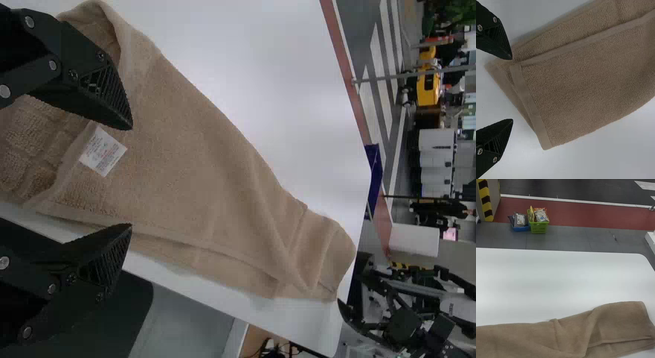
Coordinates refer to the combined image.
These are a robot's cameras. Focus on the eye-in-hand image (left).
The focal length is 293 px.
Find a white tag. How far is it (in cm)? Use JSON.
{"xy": [102, 151], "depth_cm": 22.9}
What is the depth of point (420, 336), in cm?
61.1
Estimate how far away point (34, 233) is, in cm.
22.2
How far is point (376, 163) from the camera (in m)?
2.433
